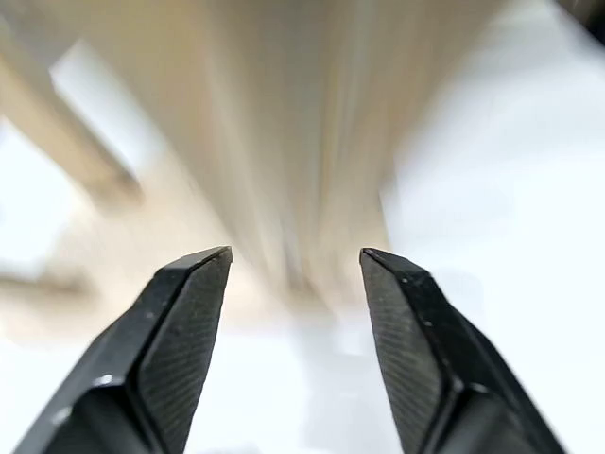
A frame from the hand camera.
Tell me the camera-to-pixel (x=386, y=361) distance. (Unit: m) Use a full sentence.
In camera coordinates, pixel (x=386, y=361) has a depth of 0.076 m.
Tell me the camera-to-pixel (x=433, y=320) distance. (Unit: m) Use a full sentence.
In camera coordinates, pixel (x=433, y=320) has a depth of 0.060 m.
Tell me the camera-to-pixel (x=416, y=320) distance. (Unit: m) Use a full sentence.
In camera coordinates, pixel (x=416, y=320) has a depth of 0.060 m.
